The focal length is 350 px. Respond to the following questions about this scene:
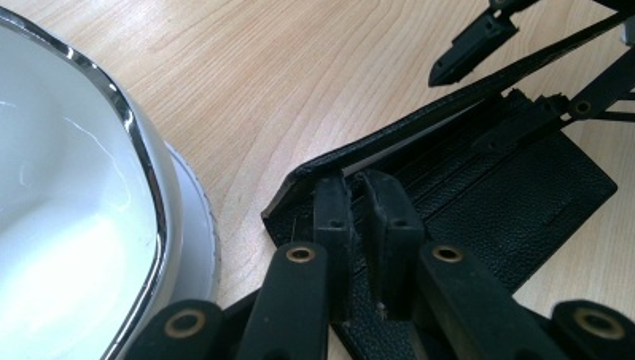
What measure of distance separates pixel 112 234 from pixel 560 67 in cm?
31.8

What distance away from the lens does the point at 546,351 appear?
48 millimetres

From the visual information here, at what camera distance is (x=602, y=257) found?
0.197 m

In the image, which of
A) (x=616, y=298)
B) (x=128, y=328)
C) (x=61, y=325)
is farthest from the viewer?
(x=616, y=298)

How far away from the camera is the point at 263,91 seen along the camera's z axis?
21.8 cm

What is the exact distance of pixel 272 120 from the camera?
21.0 centimetres

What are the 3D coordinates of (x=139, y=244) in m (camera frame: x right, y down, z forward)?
(-0.075, 0.027, 0.145)

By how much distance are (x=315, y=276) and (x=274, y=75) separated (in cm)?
18.3

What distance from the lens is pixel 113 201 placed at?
15.3 centimetres

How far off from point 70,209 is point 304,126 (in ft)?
0.414

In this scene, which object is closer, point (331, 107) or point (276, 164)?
point (276, 164)

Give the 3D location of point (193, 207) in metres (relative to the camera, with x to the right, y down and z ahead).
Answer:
(-0.060, 0.013, 0.167)

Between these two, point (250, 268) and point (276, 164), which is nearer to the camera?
point (250, 268)

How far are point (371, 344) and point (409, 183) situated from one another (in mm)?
87

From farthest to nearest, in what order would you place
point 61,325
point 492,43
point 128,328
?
point 492,43, point 61,325, point 128,328

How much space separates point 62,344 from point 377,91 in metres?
0.209

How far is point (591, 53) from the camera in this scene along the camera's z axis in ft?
0.897

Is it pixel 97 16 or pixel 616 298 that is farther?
pixel 97 16

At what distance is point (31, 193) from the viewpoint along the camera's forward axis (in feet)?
0.494

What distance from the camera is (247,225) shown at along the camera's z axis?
0.593 feet

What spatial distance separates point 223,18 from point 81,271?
0.597ft

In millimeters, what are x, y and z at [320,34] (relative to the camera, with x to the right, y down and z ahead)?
(2, -104, 245)

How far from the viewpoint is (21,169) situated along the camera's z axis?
144 mm
